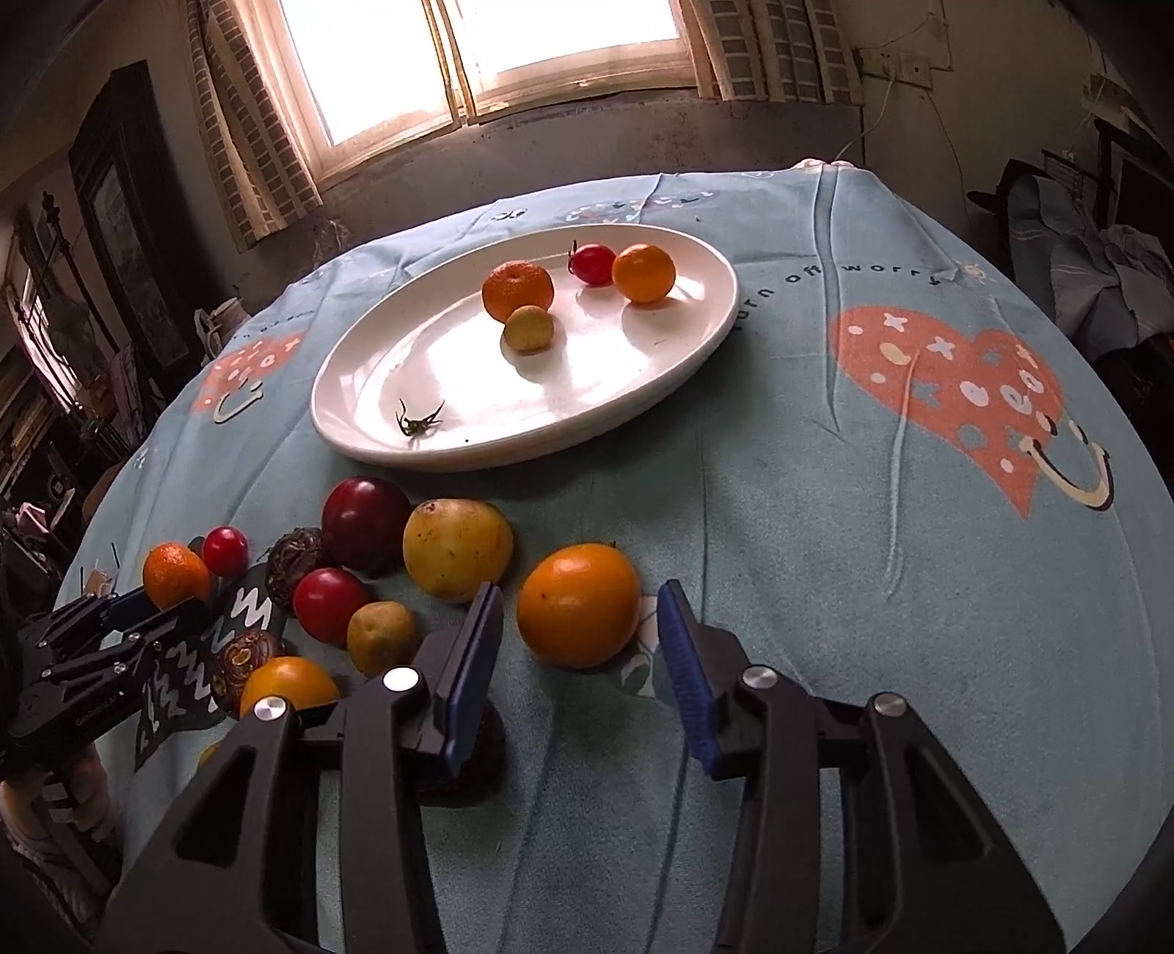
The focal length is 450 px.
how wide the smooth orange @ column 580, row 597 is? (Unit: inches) 1.4 inches.
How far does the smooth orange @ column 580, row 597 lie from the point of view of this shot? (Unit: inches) 4.7 inches.
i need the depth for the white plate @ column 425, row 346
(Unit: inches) 11.5 inches.
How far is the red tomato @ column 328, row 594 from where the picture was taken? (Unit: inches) 5.8 inches.
